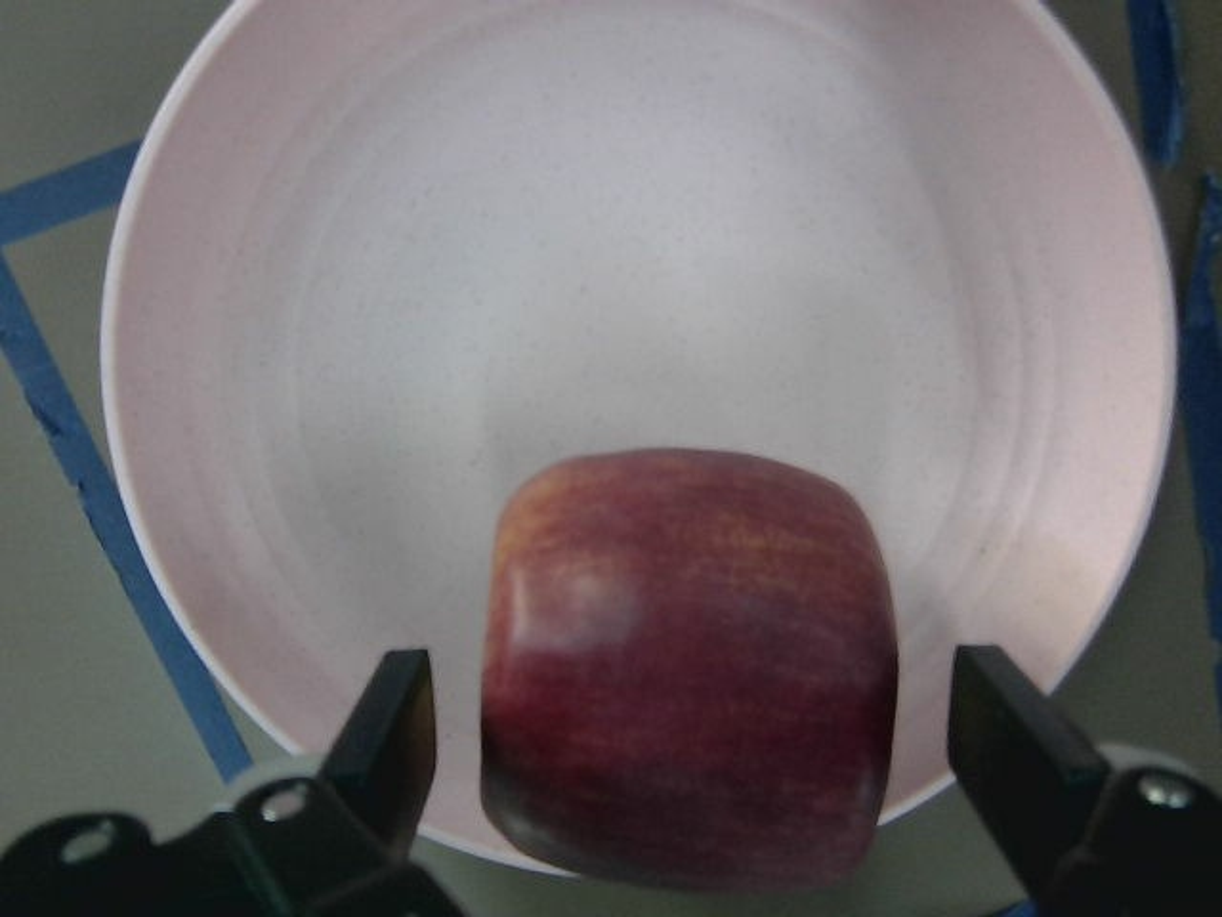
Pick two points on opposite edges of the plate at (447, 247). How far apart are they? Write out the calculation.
Real size ~ 19.4 cm
Edge pixels: (107, 432), (1167, 432)
Size in the image = 1167 - 107 = 1060 px
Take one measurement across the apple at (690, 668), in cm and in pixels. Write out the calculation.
Real size ~ 6.2 cm
Edge pixels: (485, 650), (895, 686)
Size in the image = sqrt((895 - 485)**2 + (686 - 650)**2) = 412 px
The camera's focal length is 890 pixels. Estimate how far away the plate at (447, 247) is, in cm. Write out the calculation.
Distance from the camera = focal length * real size / size in the image = 890 * 19.4 / 1060 = 16.3 cm
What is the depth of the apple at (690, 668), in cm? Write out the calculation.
Distance from the camera = focal length * real size / size in the image = 890 * 6.2 / 412 = 13.4 cm
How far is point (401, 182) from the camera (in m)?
0.17
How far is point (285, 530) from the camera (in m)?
0.19
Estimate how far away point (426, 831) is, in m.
0.19
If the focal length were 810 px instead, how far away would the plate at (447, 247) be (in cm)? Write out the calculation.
Distance from the camera = focal length * real size / size in the image = 810 * 19.4 / 1060 = 14.8 cm
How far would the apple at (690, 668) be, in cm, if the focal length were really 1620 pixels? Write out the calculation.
Distance from the camera = focal length * real size / size in the image = 1620 * 6.2 / 412 = 24.4 cm
